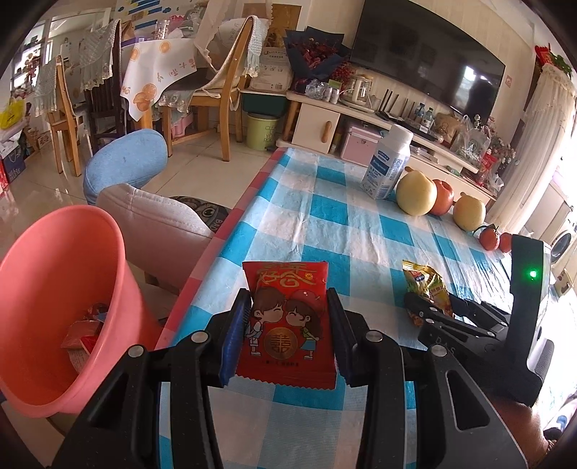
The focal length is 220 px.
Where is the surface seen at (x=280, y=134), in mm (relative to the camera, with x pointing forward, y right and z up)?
(1404, -69, 711)

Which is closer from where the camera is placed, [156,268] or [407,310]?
[407,310]

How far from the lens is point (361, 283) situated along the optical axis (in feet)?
0.754

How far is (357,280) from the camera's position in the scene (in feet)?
0.762

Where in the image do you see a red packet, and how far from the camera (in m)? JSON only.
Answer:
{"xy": [289, 321], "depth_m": 0.103}

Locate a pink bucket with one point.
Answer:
(54, 307)

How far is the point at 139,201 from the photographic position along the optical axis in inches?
9.13

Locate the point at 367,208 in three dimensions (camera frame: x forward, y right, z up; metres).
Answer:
(0.342, 0.125, 0.049)

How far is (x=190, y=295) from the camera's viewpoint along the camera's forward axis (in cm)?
17.9

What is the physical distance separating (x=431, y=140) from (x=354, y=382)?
5.381 feet

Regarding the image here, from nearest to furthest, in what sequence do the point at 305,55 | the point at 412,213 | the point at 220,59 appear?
1. the point at 412,213
2. the point at 220,59
3. the point at 305,55

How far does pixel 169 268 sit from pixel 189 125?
169.2 cm

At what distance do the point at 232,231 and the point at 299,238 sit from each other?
0.078m

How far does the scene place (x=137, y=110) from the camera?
0.784 metres

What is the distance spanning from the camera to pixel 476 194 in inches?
49.69

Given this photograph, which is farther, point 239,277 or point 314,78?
point 314,78

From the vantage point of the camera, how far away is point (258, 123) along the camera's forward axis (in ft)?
4.289

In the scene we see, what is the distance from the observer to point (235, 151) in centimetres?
139.7

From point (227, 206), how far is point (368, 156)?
899 millimetres
